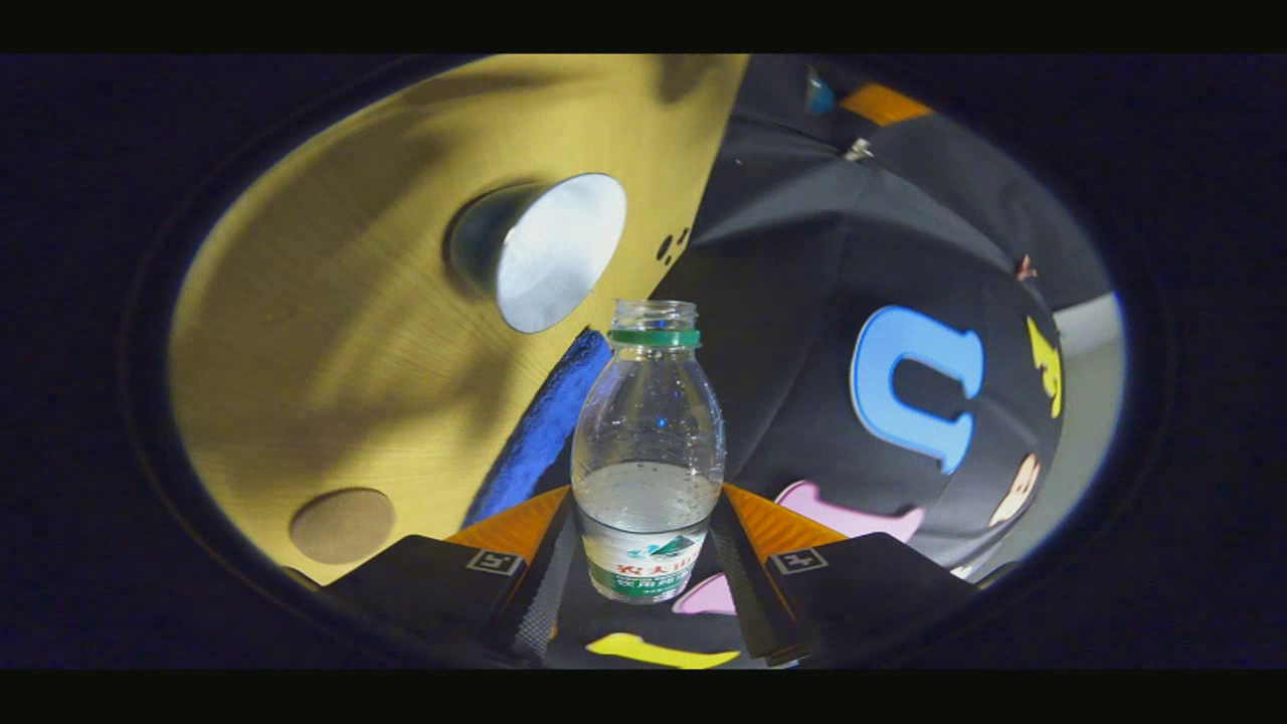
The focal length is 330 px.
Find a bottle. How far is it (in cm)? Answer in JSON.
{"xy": [650, 423], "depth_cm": 11.0}
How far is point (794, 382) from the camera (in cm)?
49.8
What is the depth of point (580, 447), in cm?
12.1
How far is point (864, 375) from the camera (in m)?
0.455
